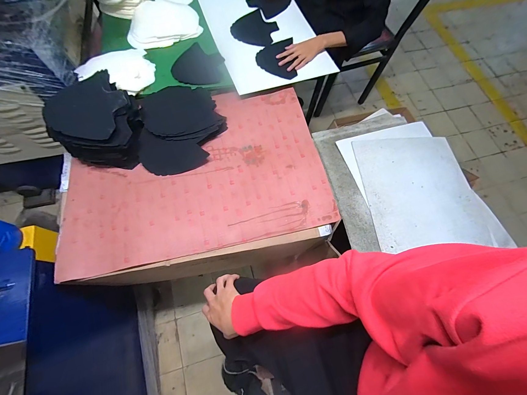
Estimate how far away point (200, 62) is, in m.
0.873
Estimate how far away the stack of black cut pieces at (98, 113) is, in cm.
69.8
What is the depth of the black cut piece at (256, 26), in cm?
96.9
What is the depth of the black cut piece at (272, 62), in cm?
90.4
